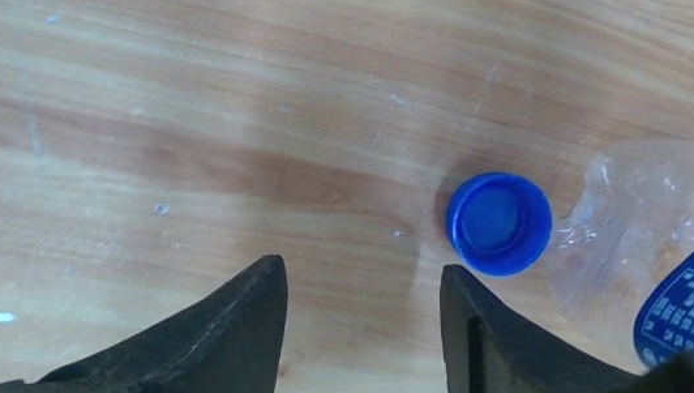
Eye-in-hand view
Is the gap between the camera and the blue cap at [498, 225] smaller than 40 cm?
Yep.
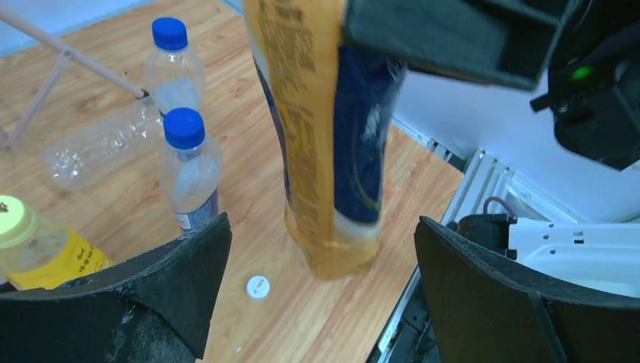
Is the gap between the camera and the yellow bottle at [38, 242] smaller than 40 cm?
Yep.
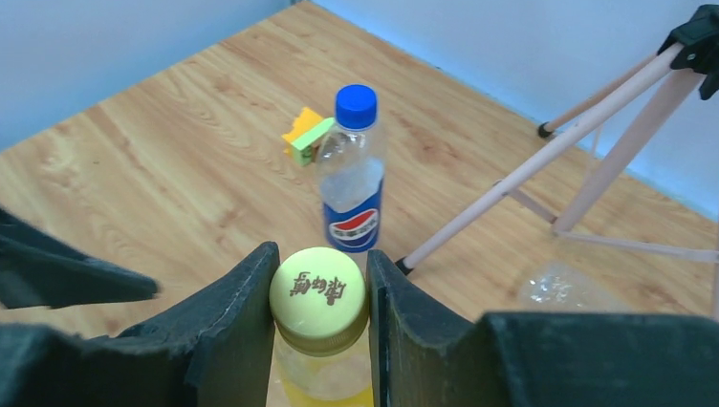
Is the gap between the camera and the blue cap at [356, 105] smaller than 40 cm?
Yep.
